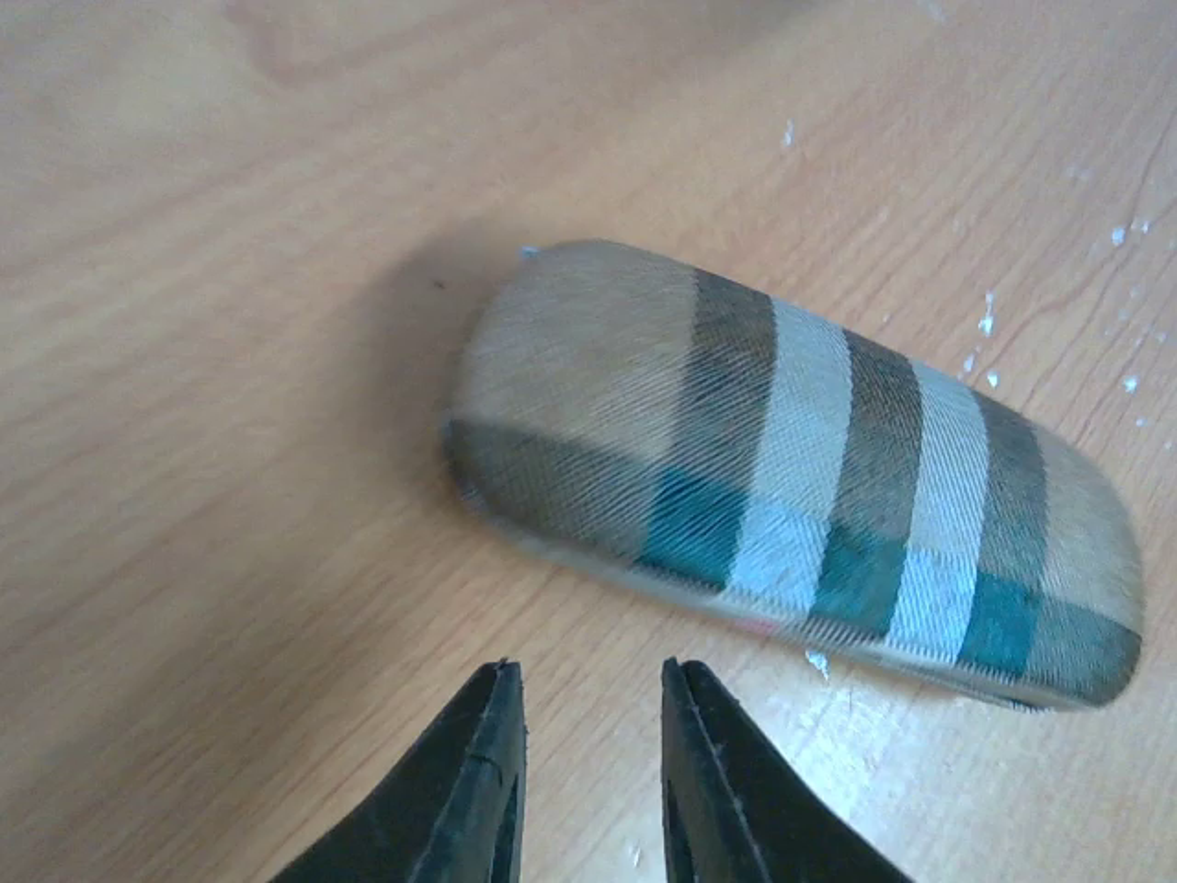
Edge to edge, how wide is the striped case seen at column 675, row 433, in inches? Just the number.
2.4
